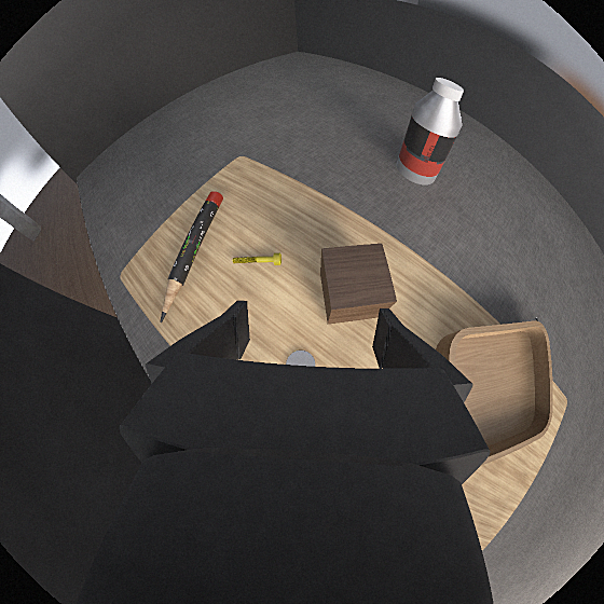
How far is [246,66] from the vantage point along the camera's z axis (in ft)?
1.35

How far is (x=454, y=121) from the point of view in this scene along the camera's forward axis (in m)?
0.15

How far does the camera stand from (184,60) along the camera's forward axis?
30.2 cm

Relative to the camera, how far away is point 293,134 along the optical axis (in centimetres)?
28.4

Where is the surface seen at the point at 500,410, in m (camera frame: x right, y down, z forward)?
(0.196, 0.107, 0.162)

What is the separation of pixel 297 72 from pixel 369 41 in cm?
20.5

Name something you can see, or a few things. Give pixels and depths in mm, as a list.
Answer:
- marker [190, 249]: 214 mm
- bottle [430, 133]: 176 mm
- tray [505, 382]: 170 mm
- block [355, 283]: 162 mm
- coin [301, 358]: 192 mm
- bolt [259, 260]: 214 mm

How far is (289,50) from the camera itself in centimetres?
43.0

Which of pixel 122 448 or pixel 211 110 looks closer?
pixel 211 110

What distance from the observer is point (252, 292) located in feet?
0.70

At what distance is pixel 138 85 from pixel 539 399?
33.53 inches

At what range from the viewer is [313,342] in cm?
19.8

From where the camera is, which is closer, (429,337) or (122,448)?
(429,337)

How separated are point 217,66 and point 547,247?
784 mm

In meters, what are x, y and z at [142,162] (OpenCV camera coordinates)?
(-0.270, -0.237, 0.296)

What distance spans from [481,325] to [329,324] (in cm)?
15.6

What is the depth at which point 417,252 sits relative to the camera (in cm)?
21.9

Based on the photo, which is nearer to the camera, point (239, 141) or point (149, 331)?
point (149, 331)
